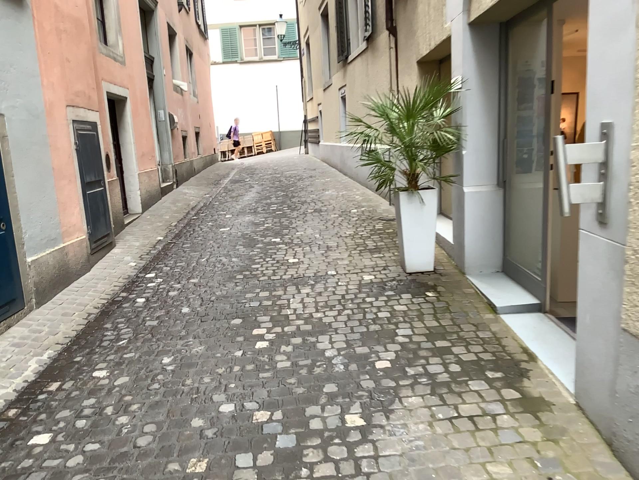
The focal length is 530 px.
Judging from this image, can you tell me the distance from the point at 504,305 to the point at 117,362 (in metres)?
2.53

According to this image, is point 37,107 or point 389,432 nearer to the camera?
point 389,432

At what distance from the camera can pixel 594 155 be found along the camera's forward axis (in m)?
2.05

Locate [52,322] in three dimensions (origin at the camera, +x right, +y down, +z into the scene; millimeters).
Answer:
(-1890, 593, 3842)

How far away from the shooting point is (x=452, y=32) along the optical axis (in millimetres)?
4203

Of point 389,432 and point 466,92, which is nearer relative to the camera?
point 389,432

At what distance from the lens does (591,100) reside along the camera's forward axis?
215 centimetres

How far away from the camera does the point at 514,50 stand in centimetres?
417

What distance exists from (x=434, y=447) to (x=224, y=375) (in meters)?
1.26

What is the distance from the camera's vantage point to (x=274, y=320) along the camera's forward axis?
371cm

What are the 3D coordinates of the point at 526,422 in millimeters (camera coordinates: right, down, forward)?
(941, 806, 2355)

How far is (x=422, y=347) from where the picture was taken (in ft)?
10.3

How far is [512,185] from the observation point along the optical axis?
4.31 meters

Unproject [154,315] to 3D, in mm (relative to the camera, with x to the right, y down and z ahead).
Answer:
(-1185, 555, 3955)

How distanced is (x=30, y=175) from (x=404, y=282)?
299 cm

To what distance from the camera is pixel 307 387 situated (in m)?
2.79

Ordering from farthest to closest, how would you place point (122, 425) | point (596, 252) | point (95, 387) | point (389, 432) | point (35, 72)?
1. point (35, 72)
2. point (95, 387)
3. point (122, 425)
4. point (389, 432)
5. point (596, 252)

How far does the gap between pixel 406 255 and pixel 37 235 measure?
9.54 feet

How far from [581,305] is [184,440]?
6.16ft

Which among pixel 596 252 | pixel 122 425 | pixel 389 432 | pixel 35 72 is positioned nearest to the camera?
pixel 596 252

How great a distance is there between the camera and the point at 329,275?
4.61 m

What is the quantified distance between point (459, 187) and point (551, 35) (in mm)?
1295

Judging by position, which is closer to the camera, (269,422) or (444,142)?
(269,422)
